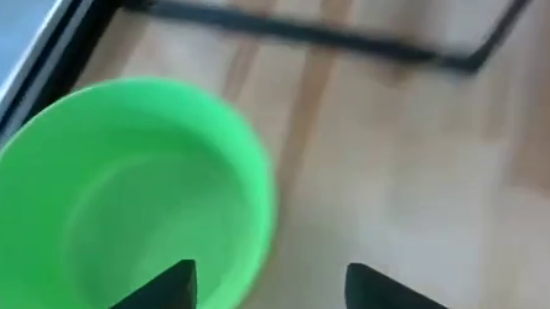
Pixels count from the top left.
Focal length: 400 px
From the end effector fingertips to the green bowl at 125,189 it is 11.3 cm.
